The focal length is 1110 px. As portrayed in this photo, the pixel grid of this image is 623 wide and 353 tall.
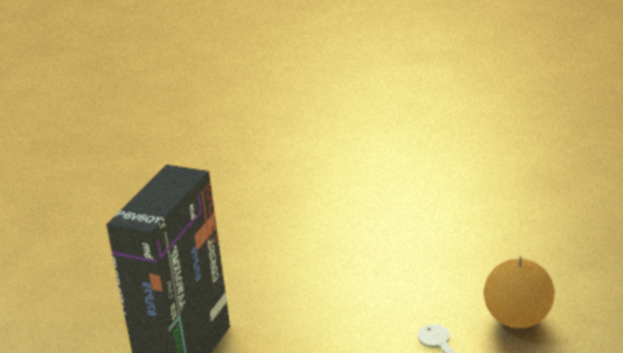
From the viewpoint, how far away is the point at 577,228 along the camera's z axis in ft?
3.550

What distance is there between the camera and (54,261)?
1096 mm

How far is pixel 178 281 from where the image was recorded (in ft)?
2.893

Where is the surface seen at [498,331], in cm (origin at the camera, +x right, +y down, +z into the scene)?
(16.2, 13.4, 95.4)

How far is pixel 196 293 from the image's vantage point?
91.3cm

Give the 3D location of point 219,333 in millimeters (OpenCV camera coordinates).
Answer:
(-80, 136, 965)

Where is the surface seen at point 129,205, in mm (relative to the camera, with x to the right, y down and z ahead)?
(-140, 23, 866)

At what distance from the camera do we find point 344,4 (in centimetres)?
161.7

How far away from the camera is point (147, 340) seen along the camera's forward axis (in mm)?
894

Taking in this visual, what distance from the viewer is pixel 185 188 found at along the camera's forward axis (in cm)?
88.3

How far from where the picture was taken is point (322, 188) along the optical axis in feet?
3.876

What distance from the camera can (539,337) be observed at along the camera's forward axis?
94.4cm
